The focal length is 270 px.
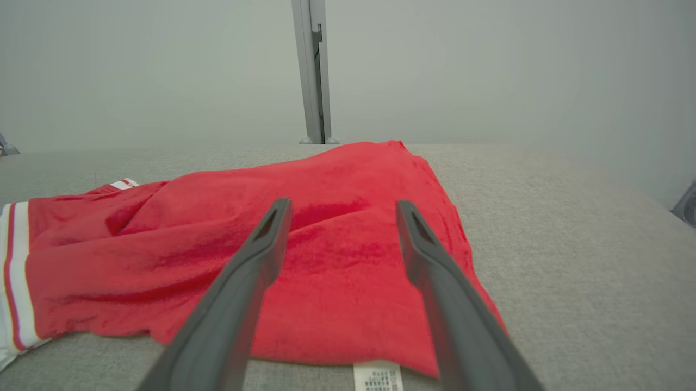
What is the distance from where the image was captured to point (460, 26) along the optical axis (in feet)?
1.78

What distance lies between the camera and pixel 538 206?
0.848ft

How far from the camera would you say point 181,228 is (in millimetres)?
178

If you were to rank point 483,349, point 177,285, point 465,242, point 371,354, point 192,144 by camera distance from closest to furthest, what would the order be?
point 483,349, point 371,354, point 177,285, point 465,242, point 192,144

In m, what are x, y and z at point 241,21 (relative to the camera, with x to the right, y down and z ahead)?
(-0.226, -0.368, 0.560)

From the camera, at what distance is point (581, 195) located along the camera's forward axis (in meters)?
0.28

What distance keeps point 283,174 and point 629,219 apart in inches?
13.25

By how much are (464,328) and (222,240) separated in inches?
6.41

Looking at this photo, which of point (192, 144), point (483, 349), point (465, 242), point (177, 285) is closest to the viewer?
point (483, 349)

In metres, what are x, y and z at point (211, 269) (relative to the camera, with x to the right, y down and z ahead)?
(-0.089, 0.050, 0.174)

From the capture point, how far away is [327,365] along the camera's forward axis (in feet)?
0.48

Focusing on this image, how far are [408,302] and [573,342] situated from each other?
0.10 metres

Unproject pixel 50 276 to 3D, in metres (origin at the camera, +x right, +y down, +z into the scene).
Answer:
(-0.195, 0.056, 0.164)

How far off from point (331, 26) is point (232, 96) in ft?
0.95

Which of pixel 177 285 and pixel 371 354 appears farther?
pixel 177 285

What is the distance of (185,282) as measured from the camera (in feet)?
0.56

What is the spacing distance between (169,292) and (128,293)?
0.078 ft

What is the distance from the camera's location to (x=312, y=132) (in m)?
0.70

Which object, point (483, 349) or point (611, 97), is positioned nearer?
point (483, 349)

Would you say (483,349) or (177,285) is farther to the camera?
(177,285)

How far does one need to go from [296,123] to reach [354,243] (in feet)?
1.80

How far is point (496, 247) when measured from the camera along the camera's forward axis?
0.696 ft

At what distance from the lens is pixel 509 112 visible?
0.63 m
